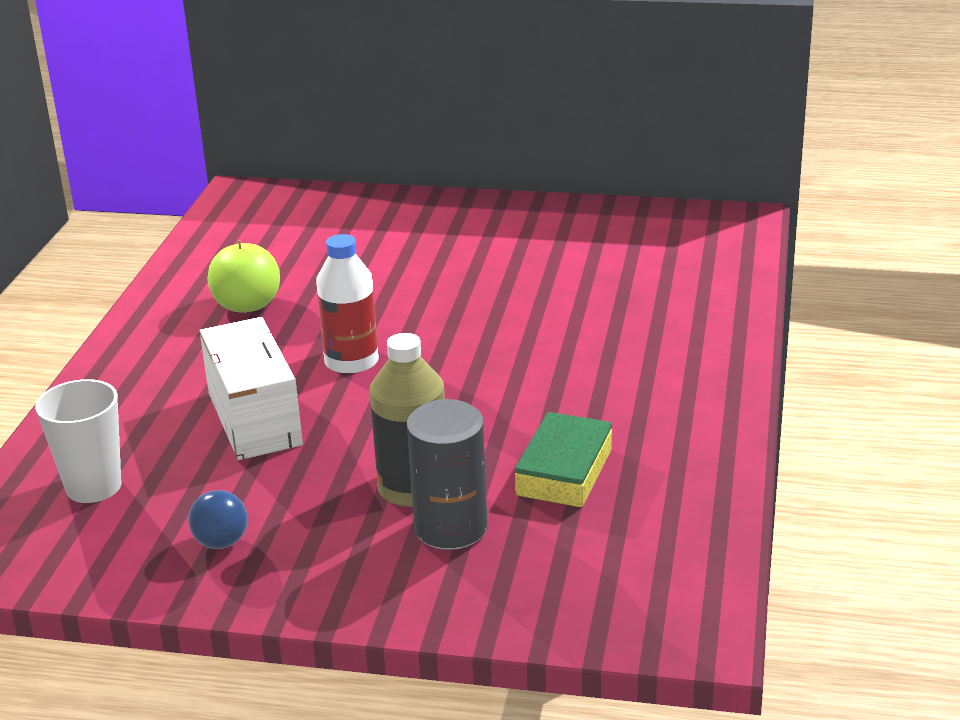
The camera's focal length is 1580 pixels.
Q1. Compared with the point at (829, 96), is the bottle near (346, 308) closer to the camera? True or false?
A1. True.

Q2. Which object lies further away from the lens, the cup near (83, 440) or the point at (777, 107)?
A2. The point at (777, 107).

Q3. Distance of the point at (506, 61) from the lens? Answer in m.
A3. 1.95 m.

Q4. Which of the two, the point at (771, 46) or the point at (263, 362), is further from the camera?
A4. The point at (771, 46).

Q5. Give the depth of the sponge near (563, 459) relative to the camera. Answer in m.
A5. 1.46 m.

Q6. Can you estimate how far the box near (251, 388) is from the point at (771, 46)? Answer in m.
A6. 0.79 m.

